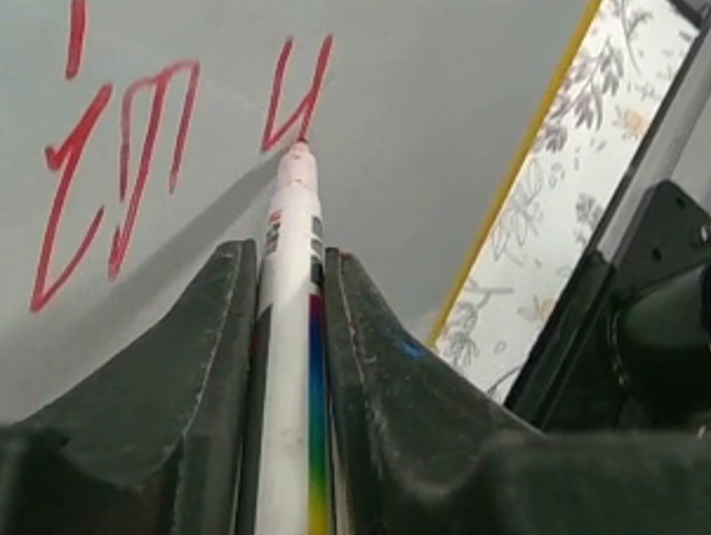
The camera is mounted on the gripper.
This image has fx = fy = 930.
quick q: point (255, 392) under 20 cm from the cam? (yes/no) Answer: Yes
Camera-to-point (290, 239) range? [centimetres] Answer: About 14.4 cm
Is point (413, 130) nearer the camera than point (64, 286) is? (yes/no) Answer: No
